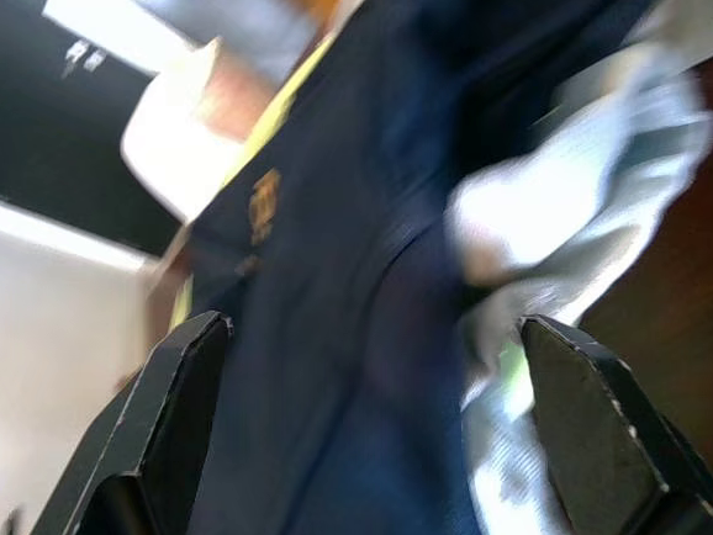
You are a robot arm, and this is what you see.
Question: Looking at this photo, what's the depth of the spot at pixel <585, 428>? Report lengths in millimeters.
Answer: 83

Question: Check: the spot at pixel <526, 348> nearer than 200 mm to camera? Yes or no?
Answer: Yes

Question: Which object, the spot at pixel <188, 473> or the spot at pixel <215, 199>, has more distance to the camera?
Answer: spot at pixel <215, 199>

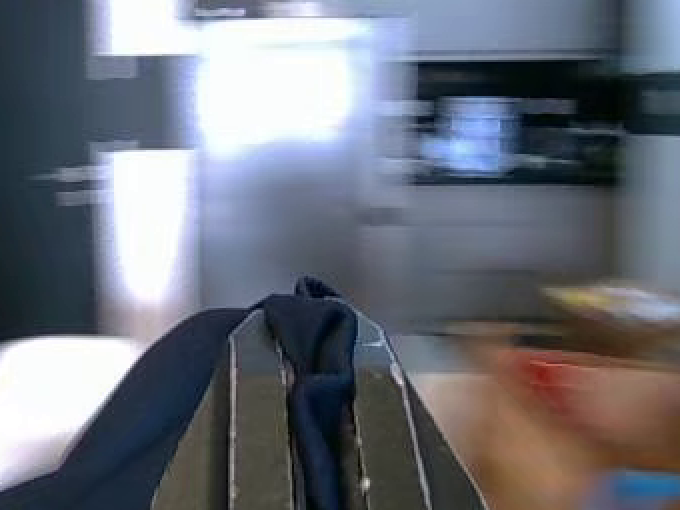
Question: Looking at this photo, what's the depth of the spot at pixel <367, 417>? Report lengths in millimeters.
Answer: 82

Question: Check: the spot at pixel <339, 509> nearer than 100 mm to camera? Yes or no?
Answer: Yes

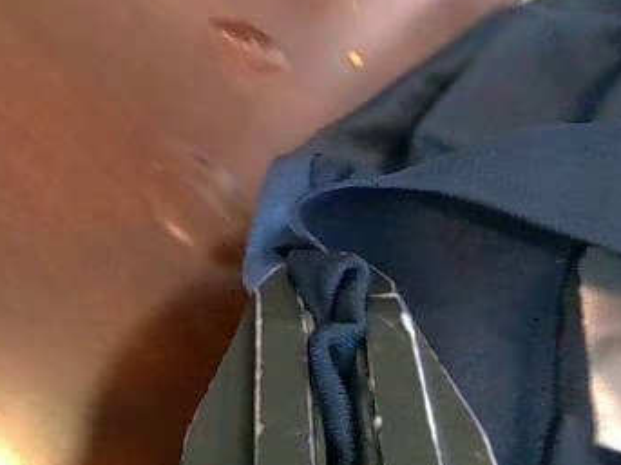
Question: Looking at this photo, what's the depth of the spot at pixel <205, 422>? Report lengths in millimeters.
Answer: 73

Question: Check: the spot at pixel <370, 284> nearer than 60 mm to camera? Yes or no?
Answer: No

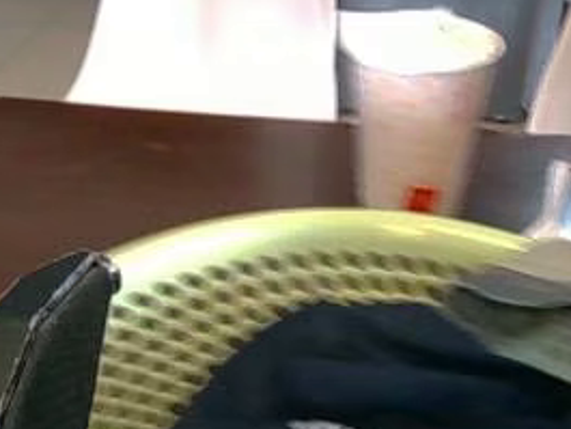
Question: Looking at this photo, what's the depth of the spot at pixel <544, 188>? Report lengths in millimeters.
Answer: 578

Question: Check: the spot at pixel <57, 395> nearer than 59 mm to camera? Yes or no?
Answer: No

